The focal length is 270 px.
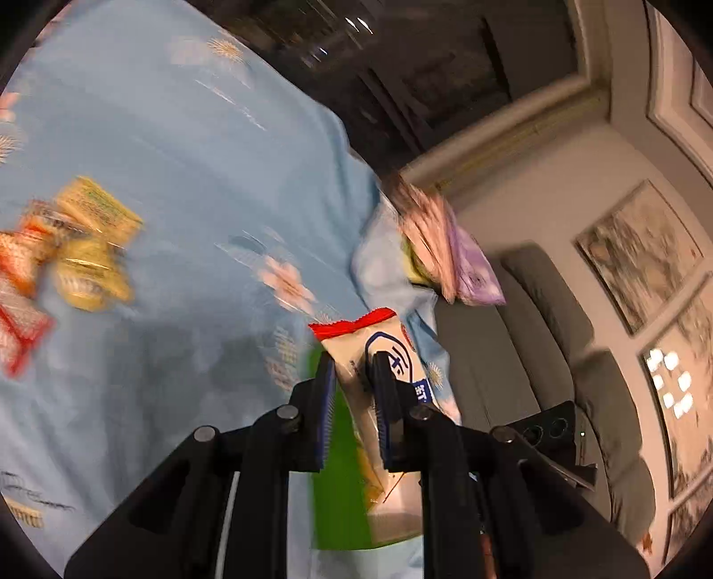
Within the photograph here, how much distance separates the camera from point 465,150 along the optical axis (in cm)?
122.4

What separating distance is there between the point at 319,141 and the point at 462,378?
0.722 meters

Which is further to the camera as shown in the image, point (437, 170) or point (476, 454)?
point (437, 170)

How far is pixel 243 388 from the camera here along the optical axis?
0.255 m

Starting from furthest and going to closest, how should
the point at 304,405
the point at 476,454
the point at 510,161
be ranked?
the point at 510,161
the point at 304,405
the point at 476,454

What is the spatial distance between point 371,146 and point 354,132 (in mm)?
136

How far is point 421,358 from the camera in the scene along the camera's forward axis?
0.701m

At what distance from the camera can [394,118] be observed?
3.649 feet

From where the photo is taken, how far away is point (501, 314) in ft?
2.972

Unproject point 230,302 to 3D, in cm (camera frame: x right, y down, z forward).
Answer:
(-15.1, 1.4, 30.5)

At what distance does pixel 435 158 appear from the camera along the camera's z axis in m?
1.304

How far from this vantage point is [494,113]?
1.162 m

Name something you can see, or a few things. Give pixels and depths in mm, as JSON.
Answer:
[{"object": "green-rimmed box", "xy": [338, 498], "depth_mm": 205}, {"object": "grey sofa", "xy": [557, 339], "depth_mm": 835}, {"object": "cream snack packet", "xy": [379, 339], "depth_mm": 139}, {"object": "blue floral cloth", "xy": [178, 178], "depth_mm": 317}]

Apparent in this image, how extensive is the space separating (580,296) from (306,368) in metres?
1.248

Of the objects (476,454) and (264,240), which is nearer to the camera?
(476,454)

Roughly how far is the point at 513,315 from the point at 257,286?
902mm

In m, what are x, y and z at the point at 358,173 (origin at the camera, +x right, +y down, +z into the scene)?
(0.004, -0.271, 0.593)

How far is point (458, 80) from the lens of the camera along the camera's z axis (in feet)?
3.266
